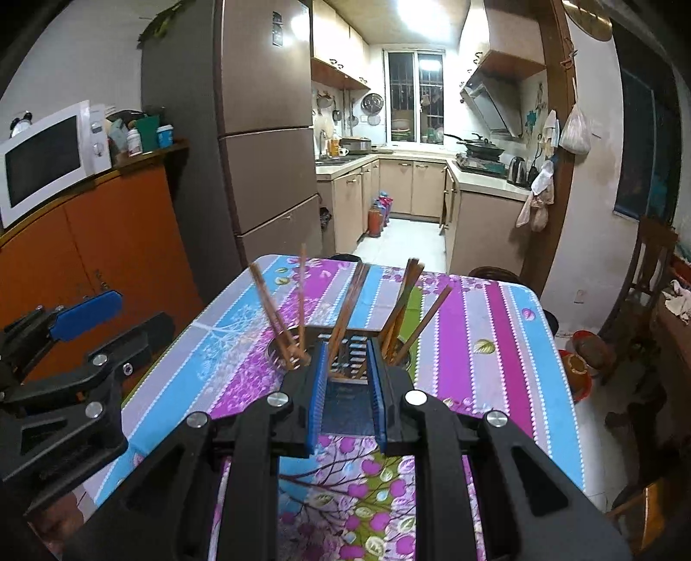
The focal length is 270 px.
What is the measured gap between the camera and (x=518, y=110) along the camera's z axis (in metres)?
1.406

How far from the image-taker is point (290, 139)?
0.969 meters

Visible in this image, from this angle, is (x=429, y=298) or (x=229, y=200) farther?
(x=229, y=200)

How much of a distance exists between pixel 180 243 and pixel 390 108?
10.338 feet

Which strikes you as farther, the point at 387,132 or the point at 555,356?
the point at 387,132

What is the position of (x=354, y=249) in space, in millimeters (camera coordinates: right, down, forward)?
(62, -323, 2357)

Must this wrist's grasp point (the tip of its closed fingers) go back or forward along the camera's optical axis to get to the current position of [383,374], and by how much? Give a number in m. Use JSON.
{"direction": "back", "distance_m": 0.034}

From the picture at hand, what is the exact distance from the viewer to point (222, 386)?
0.387 metres

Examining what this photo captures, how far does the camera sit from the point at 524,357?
40.4cm

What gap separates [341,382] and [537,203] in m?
1.433

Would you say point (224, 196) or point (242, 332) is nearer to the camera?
point (242, 332)

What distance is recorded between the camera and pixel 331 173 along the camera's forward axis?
1631mm

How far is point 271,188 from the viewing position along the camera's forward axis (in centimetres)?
94.5

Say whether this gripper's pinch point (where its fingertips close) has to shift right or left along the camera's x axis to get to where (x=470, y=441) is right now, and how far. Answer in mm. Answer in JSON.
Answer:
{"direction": "right", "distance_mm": 36}

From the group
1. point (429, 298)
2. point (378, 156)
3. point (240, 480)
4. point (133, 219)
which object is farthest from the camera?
point (378, 156)

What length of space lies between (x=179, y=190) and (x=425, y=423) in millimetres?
1140

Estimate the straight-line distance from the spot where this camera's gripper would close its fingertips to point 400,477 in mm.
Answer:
254

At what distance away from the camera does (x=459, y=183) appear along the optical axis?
1384 mm

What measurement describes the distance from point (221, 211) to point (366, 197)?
183.2 cm

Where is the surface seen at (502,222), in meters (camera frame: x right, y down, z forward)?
(0.957, -0.389, 1.405)

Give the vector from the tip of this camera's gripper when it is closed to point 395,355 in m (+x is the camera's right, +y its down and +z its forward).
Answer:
(0.052, 0.041, 0.154)

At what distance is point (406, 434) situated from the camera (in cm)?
6.8

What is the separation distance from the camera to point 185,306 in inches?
36.74

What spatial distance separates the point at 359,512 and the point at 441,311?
0.412 m

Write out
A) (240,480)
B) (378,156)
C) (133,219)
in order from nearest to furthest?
(240,480), (133,219), (378,156)

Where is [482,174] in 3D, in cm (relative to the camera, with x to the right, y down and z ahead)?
(102.6, -84.1, 170.7)

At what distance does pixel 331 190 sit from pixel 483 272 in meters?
1.122
